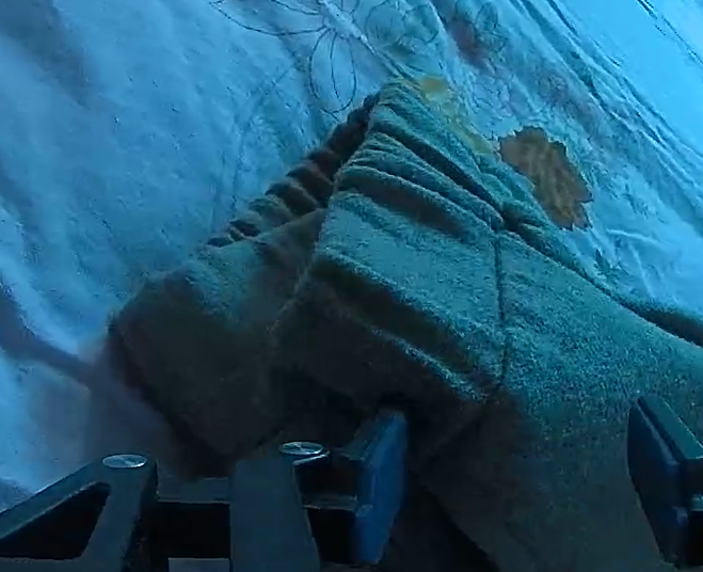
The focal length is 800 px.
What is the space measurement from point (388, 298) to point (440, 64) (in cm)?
23.3

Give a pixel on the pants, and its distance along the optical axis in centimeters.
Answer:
(418,296), 15.7 centimeters

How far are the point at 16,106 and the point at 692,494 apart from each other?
18.2cm

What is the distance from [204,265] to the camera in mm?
178

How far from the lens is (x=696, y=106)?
0.57m

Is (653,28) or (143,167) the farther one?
(653,28)

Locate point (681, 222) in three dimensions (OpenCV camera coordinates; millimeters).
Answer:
(191, -36, 437)

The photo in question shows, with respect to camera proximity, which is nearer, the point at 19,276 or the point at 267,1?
the point at 19,276

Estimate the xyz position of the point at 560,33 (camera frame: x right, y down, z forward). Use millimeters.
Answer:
(127, -157, 467)

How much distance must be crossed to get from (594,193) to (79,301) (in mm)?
285

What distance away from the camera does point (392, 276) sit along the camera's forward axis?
16.1 cm

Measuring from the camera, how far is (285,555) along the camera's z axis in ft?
0.27

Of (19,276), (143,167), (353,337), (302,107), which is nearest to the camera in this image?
(353,337)

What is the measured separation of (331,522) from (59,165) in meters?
0.14

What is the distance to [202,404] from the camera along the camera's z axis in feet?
0.54

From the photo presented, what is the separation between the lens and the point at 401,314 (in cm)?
15.4

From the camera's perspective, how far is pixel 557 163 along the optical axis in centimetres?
38.4

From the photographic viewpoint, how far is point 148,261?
7.98 inches
